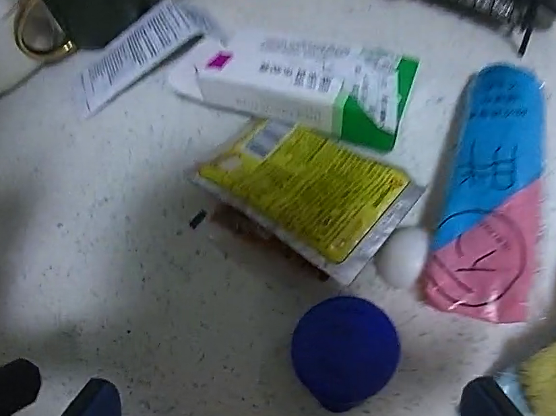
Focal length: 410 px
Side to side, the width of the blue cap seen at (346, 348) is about 4.1 cm.
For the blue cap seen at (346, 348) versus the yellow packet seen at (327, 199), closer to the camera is the blue cap.
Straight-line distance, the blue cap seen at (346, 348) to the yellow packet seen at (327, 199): 6.6 cm.
